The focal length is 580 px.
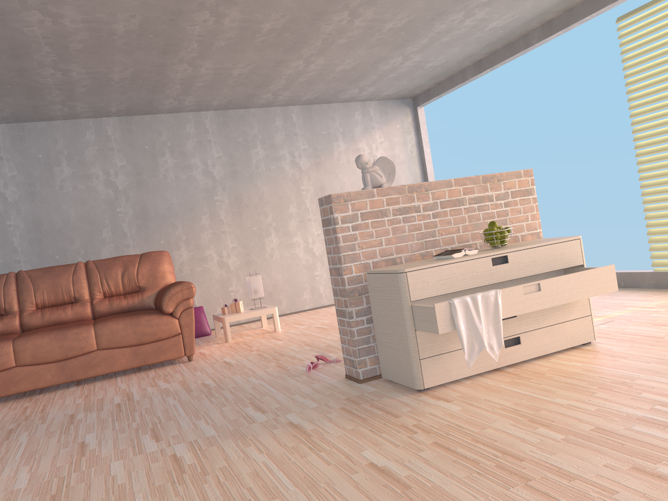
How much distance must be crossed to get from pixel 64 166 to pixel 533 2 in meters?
4.75

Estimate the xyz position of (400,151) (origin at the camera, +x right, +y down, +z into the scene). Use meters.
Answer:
(0.87, -1.28, 7.52)

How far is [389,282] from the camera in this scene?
9.57 ft

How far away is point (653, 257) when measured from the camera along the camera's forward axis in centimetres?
470

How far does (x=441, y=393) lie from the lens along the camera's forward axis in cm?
277

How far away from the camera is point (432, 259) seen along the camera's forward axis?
3.24 m

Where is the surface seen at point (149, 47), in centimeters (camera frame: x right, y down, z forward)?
(-140, -155, 440)

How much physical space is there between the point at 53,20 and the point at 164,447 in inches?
110

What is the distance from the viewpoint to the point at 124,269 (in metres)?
5.25

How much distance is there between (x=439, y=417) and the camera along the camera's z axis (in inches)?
96.0

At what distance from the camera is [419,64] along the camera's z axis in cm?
607

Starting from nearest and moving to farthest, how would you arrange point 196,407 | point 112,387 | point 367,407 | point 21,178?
point 367,407 → point 196,407 → point 112,387 → point 21,178

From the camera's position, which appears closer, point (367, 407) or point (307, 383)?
point (367, 407)

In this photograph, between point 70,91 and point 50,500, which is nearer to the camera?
point 50,500

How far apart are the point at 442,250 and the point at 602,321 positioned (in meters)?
1.26

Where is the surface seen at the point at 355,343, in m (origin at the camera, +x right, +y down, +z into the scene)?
(0.12, 0.51, 3.19)

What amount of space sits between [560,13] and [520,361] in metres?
3.55

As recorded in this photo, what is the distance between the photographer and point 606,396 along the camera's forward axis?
2364 mm

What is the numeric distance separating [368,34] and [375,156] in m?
2.56

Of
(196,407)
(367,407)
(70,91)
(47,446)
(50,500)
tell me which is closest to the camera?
(50,500)

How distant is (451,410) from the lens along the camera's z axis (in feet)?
8.19

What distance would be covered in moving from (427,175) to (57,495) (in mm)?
6102

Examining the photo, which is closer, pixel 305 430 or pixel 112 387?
pixel 305 430
